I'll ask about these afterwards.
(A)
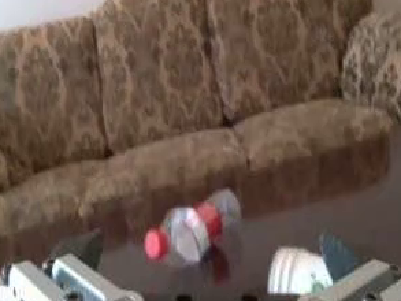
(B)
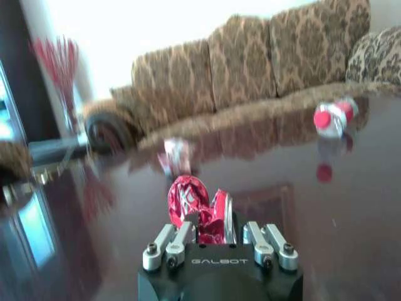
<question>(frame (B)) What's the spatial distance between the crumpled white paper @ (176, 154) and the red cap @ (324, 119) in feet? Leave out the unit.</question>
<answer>1.1</answer>
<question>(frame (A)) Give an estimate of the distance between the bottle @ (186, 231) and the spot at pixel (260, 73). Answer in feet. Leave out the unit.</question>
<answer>4.4</answer>
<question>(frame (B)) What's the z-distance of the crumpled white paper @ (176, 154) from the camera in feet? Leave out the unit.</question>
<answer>1.6</answer>
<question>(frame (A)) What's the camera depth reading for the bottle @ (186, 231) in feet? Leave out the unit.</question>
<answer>2.2</answer>
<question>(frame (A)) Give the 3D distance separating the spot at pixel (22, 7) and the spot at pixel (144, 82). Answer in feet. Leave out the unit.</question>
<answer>2.6</answer>
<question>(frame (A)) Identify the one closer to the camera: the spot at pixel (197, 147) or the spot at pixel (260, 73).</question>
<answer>spot at pixel (197, 147)</answer>
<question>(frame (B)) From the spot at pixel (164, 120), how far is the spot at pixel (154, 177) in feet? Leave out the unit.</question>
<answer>3.6</answer>
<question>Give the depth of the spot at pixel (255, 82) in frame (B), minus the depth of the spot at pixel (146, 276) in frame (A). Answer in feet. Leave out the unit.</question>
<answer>3.4</answer>
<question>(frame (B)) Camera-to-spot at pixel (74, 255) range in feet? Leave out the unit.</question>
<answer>1.0</answer>
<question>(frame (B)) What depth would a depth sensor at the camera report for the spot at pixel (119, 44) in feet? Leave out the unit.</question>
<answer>6.9</answer>
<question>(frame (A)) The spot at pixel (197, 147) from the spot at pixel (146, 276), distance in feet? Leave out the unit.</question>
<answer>3.1</answer>
